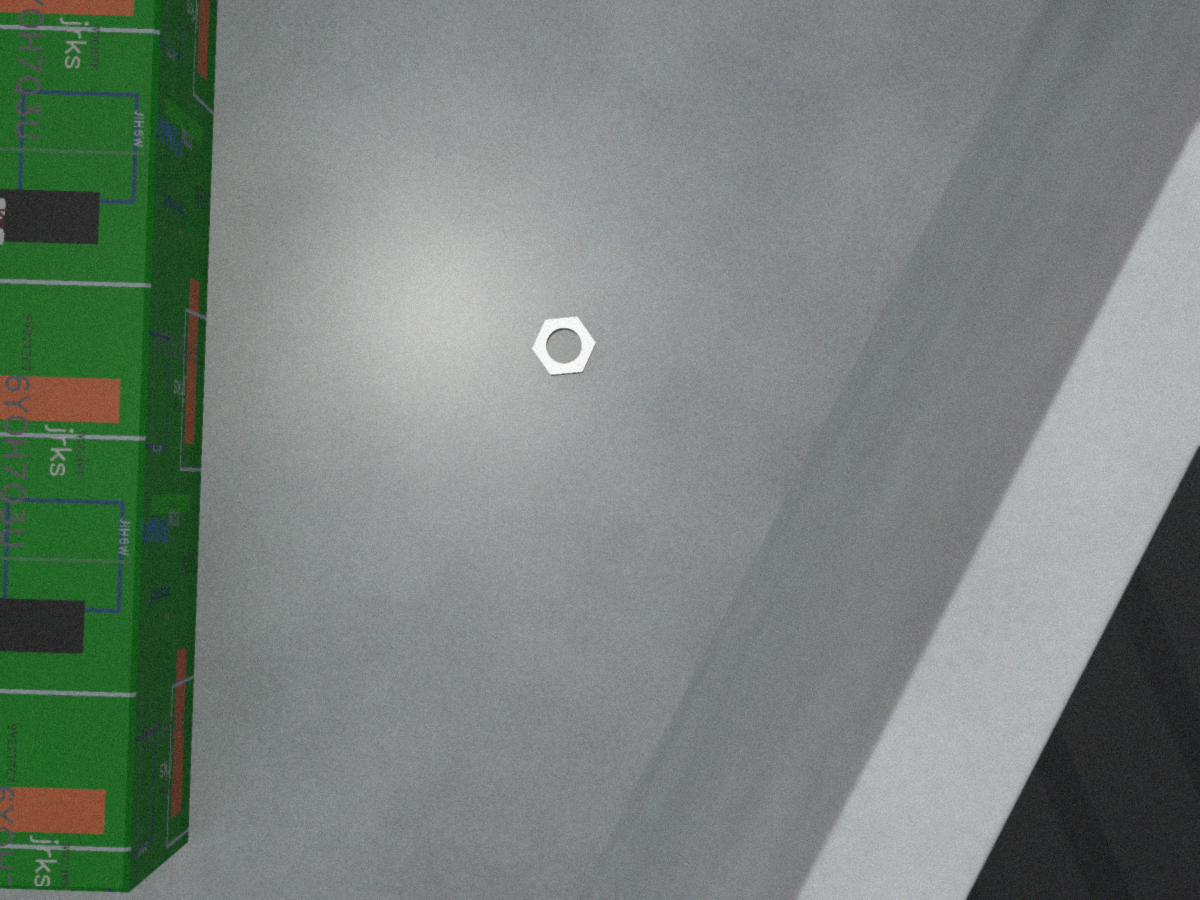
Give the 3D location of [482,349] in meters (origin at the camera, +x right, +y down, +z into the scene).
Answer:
(-0.021, -0.018, 0.311)

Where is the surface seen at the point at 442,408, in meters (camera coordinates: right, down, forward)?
(-0.028, -0.007, 0.311)

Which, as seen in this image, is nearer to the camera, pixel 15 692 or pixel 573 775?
pixel 15 692

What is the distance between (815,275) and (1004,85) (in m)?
0.046

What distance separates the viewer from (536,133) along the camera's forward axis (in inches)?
12.27

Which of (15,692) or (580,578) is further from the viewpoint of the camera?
(580,578)

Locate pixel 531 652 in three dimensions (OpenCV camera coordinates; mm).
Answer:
(-12, 36, 310)

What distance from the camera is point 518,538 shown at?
0.310 m

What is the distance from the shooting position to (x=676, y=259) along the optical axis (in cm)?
31.1

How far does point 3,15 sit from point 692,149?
0.387 feet

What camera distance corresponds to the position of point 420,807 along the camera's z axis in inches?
12.17

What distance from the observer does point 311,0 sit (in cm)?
31.2

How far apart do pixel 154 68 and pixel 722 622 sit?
13.3 centimetres

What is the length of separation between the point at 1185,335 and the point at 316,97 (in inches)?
7.98

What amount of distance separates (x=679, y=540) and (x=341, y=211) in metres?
0.085

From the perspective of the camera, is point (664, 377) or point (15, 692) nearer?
point (15, 692)

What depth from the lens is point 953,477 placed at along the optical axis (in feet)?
0.553

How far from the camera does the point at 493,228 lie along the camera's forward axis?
31.1 cm

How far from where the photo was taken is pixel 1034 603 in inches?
5.63

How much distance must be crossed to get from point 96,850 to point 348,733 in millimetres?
53

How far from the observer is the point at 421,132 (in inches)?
12.27
